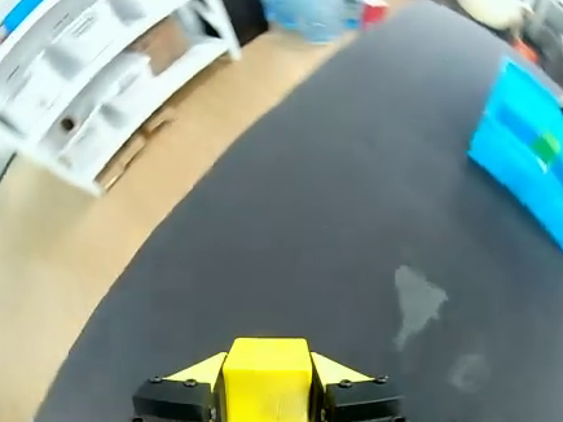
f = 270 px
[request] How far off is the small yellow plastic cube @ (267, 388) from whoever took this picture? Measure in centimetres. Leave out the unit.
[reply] 8.6
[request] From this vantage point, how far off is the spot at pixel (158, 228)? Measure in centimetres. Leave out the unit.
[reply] 28.3
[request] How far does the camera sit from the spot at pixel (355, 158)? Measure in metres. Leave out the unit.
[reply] 0.281
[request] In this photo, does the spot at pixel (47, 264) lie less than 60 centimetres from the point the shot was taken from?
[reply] No
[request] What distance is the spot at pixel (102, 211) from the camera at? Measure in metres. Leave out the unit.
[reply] 1.218
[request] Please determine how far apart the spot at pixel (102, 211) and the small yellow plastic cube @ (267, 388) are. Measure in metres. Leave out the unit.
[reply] 1.468
